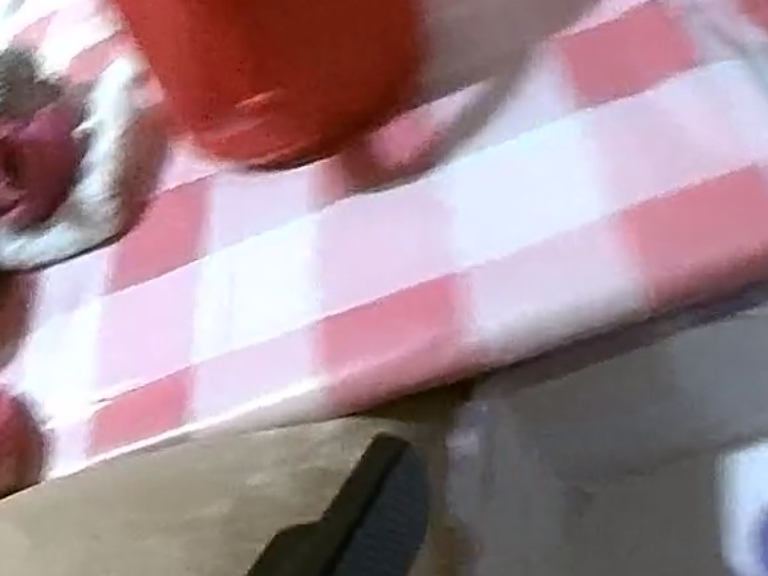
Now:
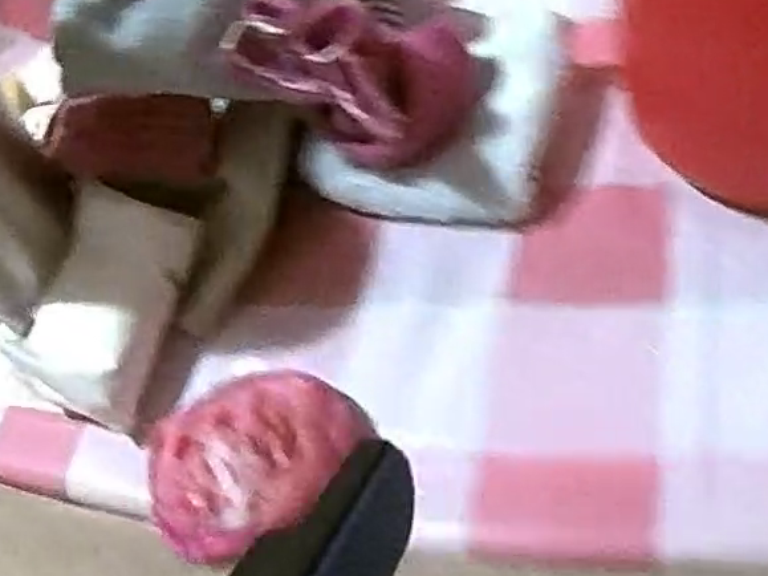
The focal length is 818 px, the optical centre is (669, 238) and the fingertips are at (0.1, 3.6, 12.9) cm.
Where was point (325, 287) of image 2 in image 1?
[11, 329]
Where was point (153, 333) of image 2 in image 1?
out of view
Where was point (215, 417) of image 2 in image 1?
out of view
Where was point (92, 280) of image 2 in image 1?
out of view
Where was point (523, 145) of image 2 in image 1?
[104, 177]
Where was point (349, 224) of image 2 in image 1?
[24, 280]
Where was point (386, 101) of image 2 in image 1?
[4, 174]
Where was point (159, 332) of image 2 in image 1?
out of view
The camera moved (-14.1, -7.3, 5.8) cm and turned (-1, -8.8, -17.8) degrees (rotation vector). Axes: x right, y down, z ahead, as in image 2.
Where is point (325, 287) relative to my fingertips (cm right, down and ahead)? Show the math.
Match in image 1: (11, 329)
Lens distortion: too large to triangulate
Depth ≈ 28.9 cm
Right of the camera ≈ -13.0 cm
Down from the camera ≈ 1.9 cm
Offset = (right, down, depth) - fingertips = (-13.0, 1.9, 28.9) - (0.1, 3.6, 12.9) = (-13.1, -1.7, 16.0) cm
Between the fingers? no
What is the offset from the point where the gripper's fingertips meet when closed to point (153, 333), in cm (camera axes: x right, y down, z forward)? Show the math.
Match in image 1: out of view, so can't triangulate
Depth ≈ 25.7 cm
Right of the camera ≈ -19.1 cm
Down from the camera ≈ 3.5 cm
Offset = (right, down, depth) - fingertips = (-19.1, 3.5, 25.7) - (0.1, 3.6, 12.9) = (-19.2, -0.1, 12.8) cm
Between the fingers? no
